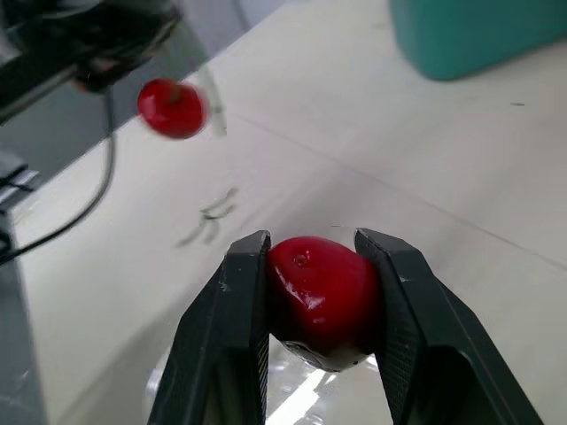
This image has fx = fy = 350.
farther from viewpoint the spot at pixel x=77, y=395 vs the spot at pixel x=407, y=297: spot at pixel x=77, y=395
the single red cherry @ x=322, y=291 z distance from camera (cm): 7.3
depth to the spot at pixel x=229, y=257 (cm): 7.5
farther from lens, the spot at pixel x=18, y=34 or the spot at pixel x=551, y=254: spot at pixel x=551, y=254
